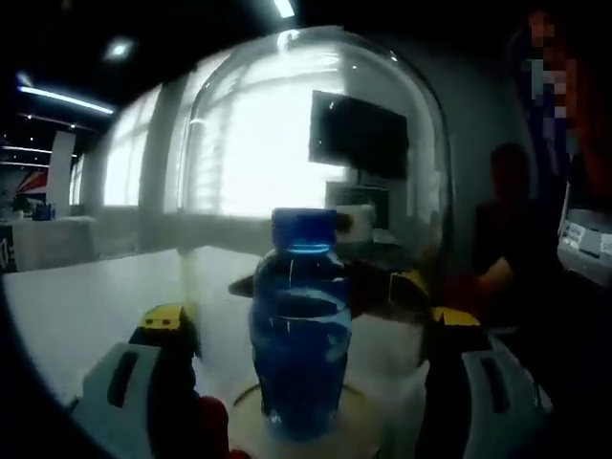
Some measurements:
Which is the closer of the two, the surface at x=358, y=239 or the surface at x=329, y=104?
surface at x=358, y=239
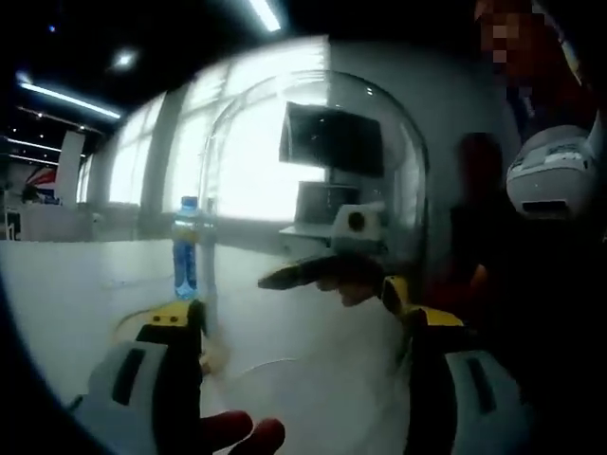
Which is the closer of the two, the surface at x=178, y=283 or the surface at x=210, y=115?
surface at x=178, y=283
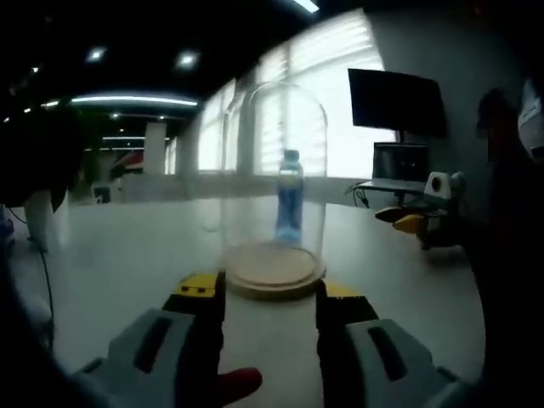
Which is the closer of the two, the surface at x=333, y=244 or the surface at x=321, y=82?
surface at x=333, y=244
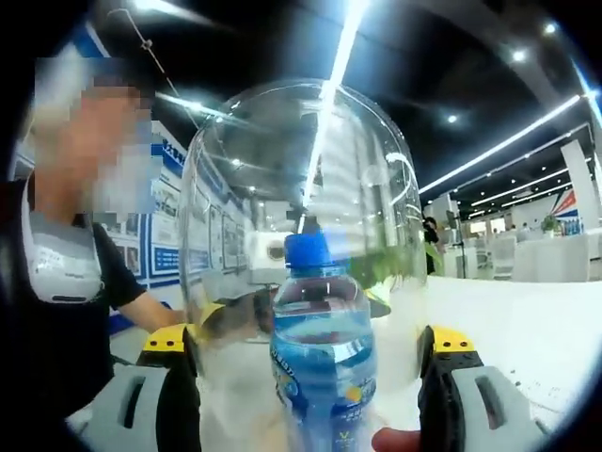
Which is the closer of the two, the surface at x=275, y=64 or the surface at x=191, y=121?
surface at x=275, y=64
